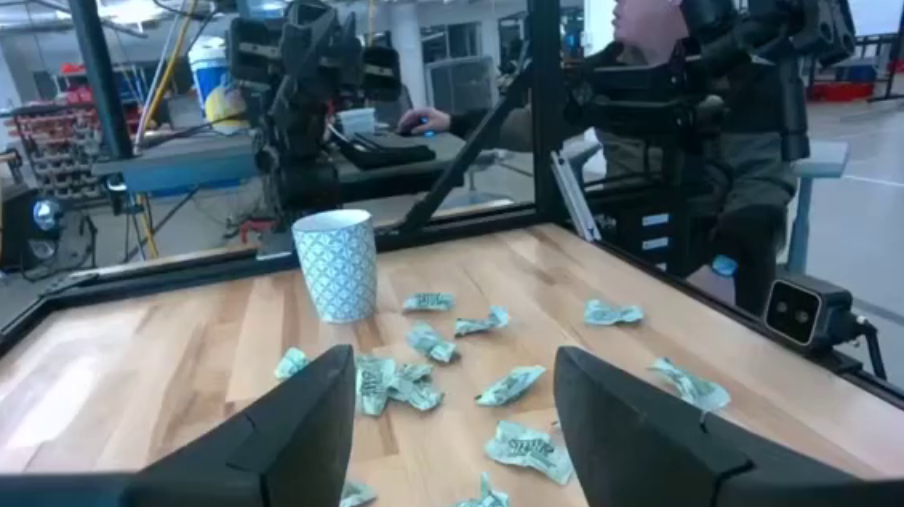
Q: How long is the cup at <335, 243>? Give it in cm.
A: Roughly 11.9 cm at its longest.
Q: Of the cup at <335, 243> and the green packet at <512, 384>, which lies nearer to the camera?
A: Closer: the green packet
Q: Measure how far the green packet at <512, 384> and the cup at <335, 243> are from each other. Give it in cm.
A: Around 21.6 cm, point to point.
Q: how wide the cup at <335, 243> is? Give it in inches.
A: I'd say 2.9 in.
